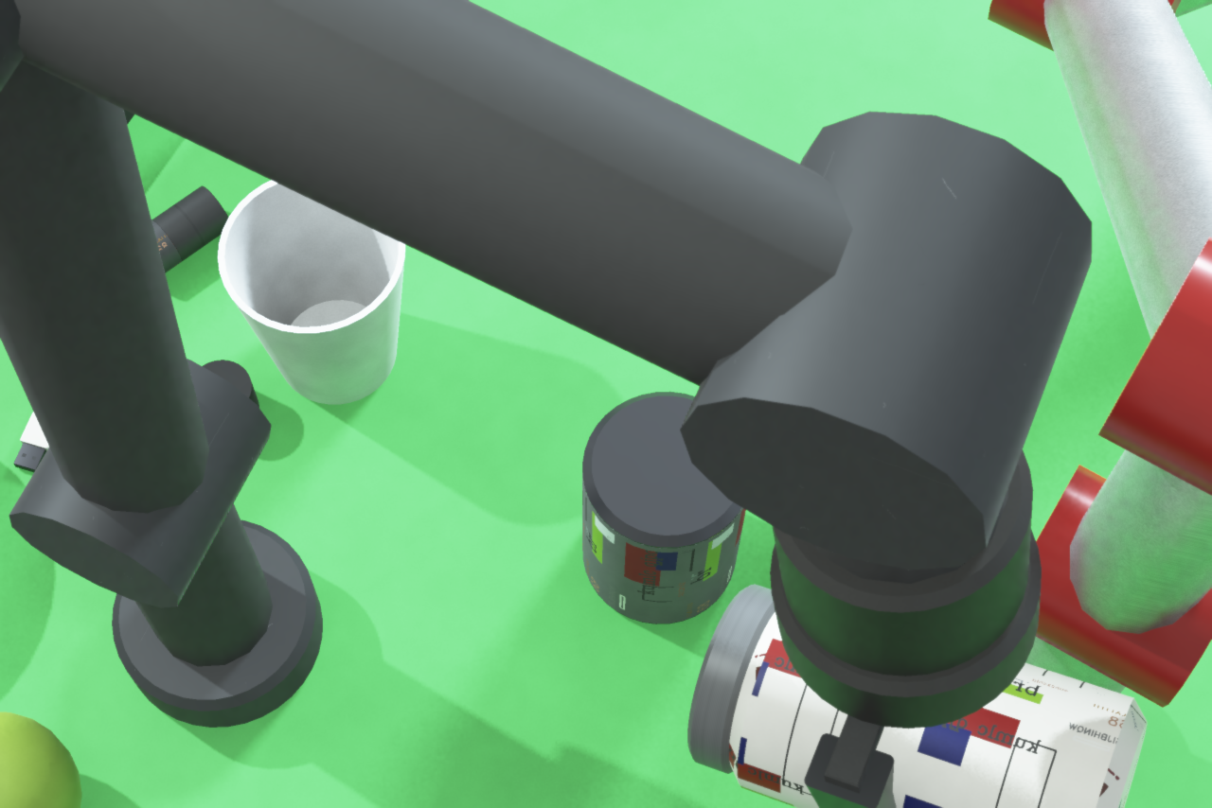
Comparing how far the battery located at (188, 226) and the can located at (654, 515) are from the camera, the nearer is the can.
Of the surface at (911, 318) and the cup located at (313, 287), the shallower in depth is the surface at (911, 318).
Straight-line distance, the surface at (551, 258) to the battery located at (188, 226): 62.1 cm.
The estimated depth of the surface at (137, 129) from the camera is 106.2 cm.
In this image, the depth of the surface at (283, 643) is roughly 90.5 cm.
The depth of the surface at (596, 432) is 87.1 cm.
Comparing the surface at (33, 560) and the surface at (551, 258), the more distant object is the surface at (33, 560).
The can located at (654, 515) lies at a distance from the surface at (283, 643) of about 18.6 cm.
